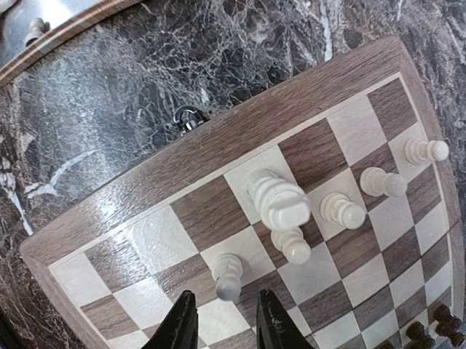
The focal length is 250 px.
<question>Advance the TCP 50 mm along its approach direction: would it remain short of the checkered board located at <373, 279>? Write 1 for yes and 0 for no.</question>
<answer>0</answer>
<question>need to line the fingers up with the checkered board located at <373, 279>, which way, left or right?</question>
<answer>right</answer>
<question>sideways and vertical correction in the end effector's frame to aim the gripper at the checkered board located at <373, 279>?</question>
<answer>right 93 mm, down 29 mm</answer>
